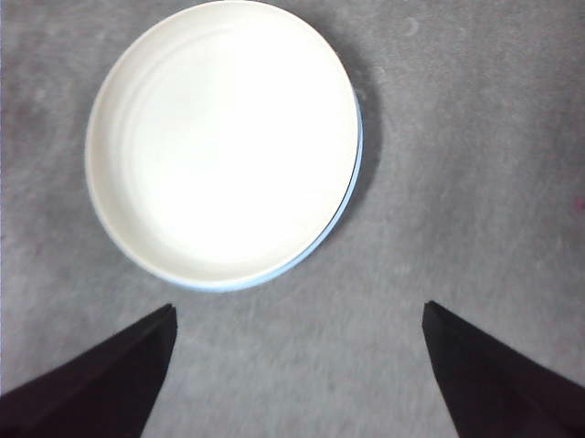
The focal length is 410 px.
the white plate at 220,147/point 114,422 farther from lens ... the white plate at 220,147
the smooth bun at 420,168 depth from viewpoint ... not visible
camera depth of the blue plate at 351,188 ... 270 millimetres
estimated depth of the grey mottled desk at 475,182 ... 273 millimetres
